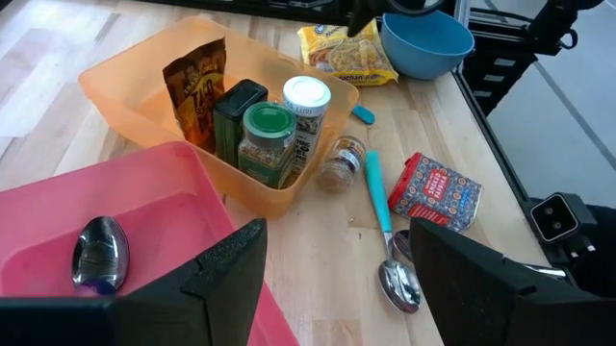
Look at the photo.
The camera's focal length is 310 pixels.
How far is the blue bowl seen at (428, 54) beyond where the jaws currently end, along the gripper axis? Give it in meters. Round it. about 0.39 m
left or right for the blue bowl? right
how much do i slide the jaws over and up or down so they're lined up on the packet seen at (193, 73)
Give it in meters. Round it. 0.12 m to the left, 0.05 m up
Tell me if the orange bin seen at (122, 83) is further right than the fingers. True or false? false
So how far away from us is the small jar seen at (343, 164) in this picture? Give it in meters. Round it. about 0.34 m
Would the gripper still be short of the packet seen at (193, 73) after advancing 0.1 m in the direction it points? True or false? true
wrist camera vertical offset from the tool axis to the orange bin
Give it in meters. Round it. 0.03 m up
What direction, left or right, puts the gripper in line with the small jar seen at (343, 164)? right
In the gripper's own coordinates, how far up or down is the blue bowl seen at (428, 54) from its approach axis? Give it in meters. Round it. 0.07 m up
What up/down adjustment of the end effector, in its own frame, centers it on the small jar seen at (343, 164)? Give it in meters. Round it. 0.05 m down
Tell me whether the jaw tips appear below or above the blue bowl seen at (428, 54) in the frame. below
